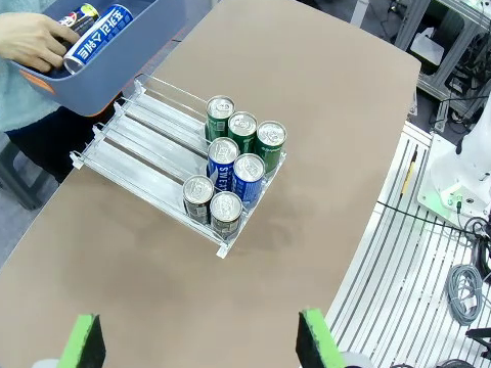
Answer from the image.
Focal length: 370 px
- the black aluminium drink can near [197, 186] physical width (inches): 1.6
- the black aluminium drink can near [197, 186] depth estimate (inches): 23.7
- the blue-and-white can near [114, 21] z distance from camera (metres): 0.561
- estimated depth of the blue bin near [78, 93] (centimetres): 51.6
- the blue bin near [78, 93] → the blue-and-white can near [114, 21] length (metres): 0.155
